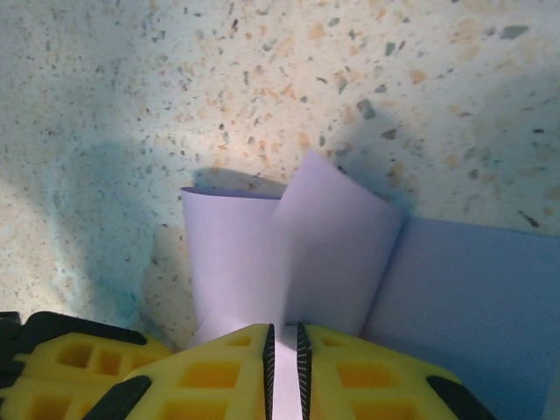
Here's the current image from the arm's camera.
The point at (424, 84) — depth? Answer: 68 mm
What is the depth value of the point at (405, 24)? Answer: 68 mm
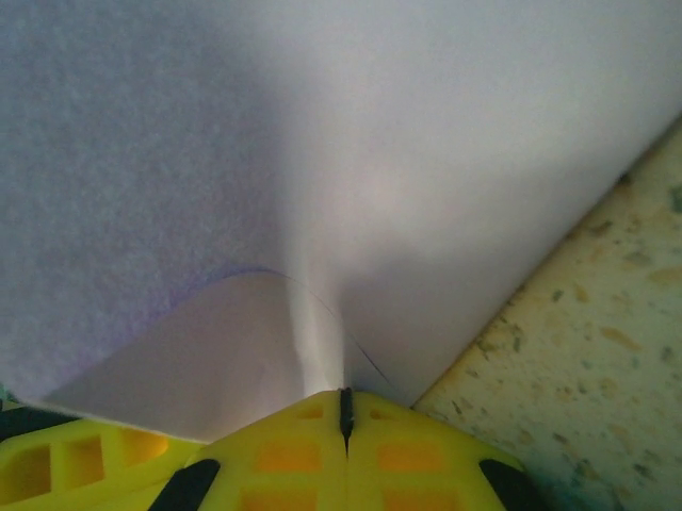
The point at (423, 273) — depth? Answer: 61 mm
What is the depth value of the point at (195, 294)? Answer: 75 mm
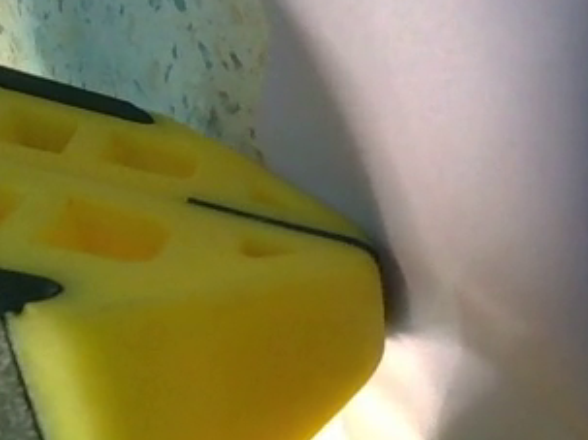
The point at (328, 181) — depth? Answer: 92 mm
What is the depth value of the point at (261, 297)? Answer: 73 mm
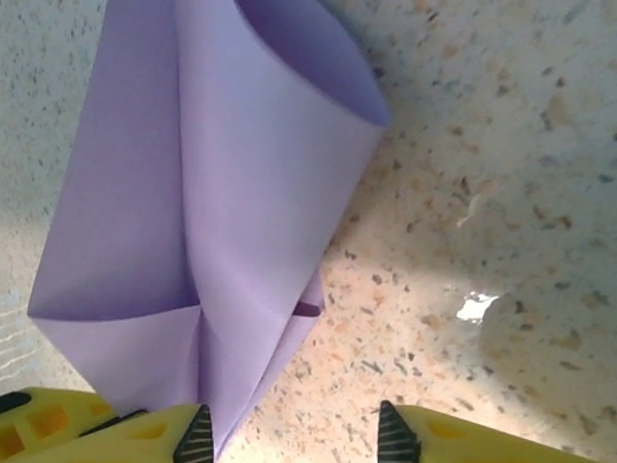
The point at (331, 205) — depth? Answer: 104 mm
What is the depth value of the point at (437, 111)? Answer: 88 mm
